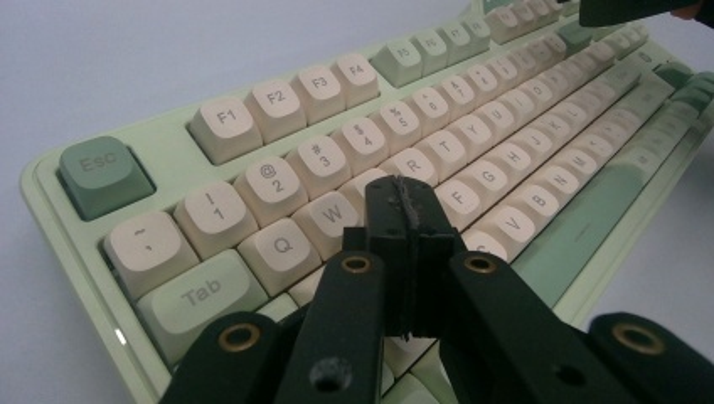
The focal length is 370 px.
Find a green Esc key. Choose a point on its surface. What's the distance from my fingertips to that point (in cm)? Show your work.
Where the fingertips would meet: at (389, 208), depth ≈ 11.2 cm
Green Esc key: at (108, 182), depth ≈ 9.6 cm
Forward = object depth - fingertip depth = 9.6 - 11.2 = -1.6 cm
Right of the fingertips ≈ -7.5 cm
Down from the fingertips ≈ -0.7 cm
Straight-line distance = sqrt(forward^2 + right^2 + down^2) = sqrt((-1.6)^2 + (-7.5)^2 + (-0.7)^2) = 7.7 cm
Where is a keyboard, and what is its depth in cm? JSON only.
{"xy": [539, 113], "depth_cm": 17.8}
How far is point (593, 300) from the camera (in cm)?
12.8
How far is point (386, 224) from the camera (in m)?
0.08
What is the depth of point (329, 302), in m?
0.06
